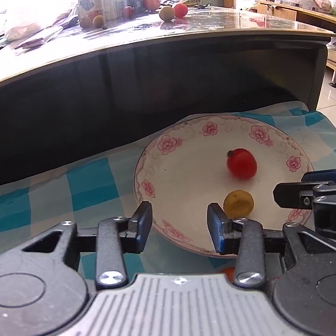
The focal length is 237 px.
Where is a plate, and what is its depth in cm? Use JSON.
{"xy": [146, 186], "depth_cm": 22.3}
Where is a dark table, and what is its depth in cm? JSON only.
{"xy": [146, 59], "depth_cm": 22.3}
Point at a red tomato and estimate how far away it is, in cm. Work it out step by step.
Pixel: (242, 163)
Edge pixels: (237, 148), (247, 180)
Apparent size = sqrt((247 - 237)^2 + (180 - 148)^2) = 34 px
True size ≈ 3.4 cm
Distance = focal length * true size / apparent size = 237 * 3.4 / 34 = 23.7 cm
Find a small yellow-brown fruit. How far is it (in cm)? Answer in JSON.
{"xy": [238, 203], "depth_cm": 19.6}
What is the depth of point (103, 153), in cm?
27.6
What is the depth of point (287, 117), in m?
0.303
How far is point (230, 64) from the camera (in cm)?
26.7
